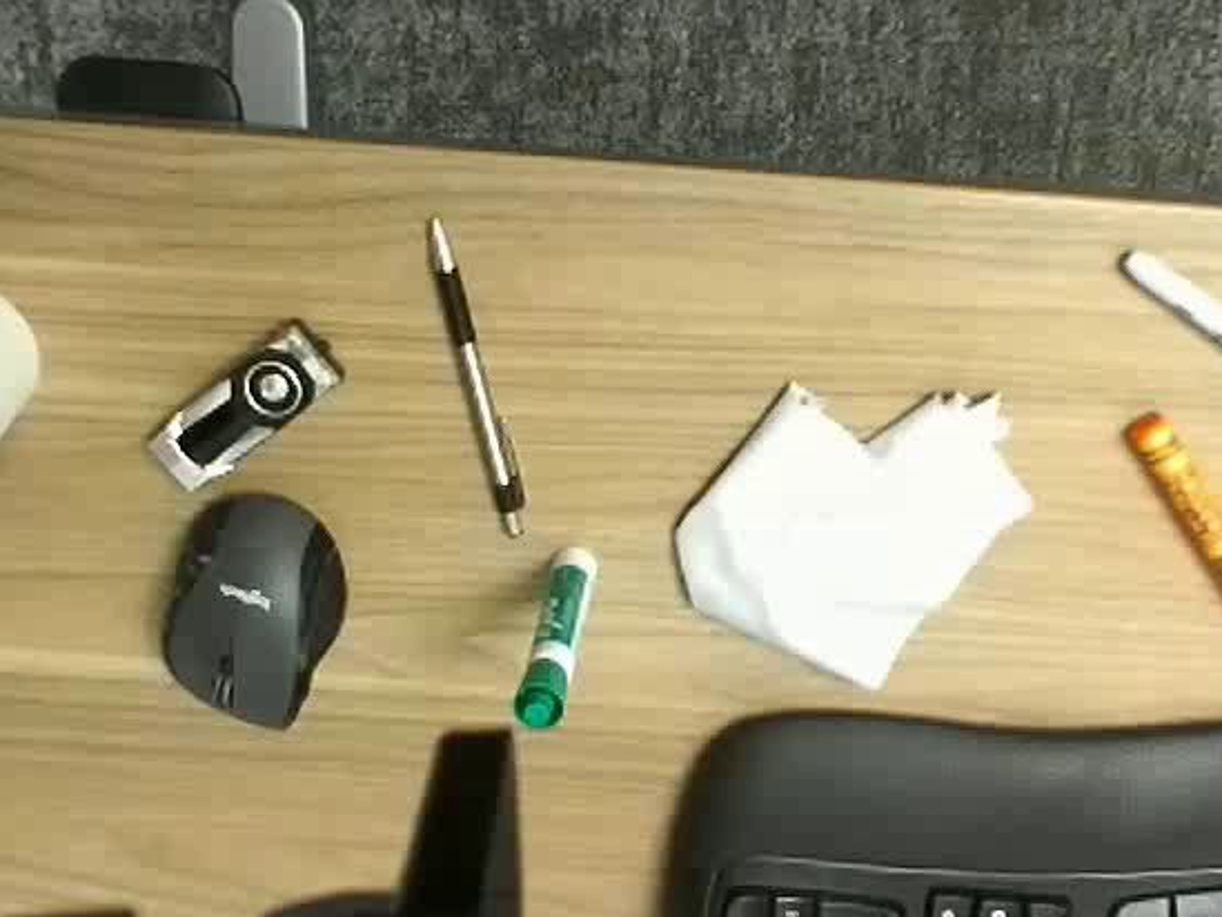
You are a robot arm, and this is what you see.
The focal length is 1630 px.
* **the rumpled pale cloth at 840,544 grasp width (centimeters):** 10.7
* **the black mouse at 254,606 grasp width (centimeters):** 7.1
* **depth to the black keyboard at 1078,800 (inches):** 27.0
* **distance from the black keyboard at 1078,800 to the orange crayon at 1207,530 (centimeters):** 12.5
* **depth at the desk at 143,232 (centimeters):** 62.2
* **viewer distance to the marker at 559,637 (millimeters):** 625
